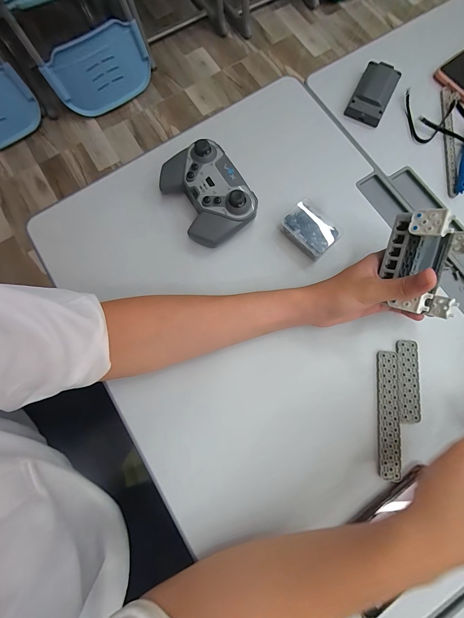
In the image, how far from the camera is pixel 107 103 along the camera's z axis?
1.144m

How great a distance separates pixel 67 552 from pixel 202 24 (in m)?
1.717

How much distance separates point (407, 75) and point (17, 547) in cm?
73.1

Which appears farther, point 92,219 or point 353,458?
point 92,219

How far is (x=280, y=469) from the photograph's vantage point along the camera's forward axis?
351mm

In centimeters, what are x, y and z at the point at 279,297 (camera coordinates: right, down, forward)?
(5.7, -1.5, 32.1)

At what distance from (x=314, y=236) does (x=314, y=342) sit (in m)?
0.137

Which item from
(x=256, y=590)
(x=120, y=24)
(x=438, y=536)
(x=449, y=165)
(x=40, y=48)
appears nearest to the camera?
(x=438, y=536)

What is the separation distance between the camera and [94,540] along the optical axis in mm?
379

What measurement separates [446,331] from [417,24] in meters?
0.496

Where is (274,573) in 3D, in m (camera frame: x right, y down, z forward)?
(0.041, 0.239, 0.263)

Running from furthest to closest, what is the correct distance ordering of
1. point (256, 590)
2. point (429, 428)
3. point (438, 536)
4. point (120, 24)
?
point (120, 24) > point (429, 428) > point (256, 590) > point (438, 536)

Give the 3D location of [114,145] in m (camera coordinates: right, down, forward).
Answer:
(-0.522, -0.746, 1.267)

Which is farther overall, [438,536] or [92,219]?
[92,219]

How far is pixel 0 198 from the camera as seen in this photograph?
3.808ft

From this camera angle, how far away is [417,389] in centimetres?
34.0

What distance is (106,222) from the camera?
0.449 metres

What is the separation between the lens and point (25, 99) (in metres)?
1.087

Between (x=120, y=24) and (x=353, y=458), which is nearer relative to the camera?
(x=353, y=458)

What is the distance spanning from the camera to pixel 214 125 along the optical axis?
1.434ft

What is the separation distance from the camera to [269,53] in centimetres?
116.1

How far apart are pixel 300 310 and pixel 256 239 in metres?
0.135

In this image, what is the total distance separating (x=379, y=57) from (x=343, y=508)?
65.0cm
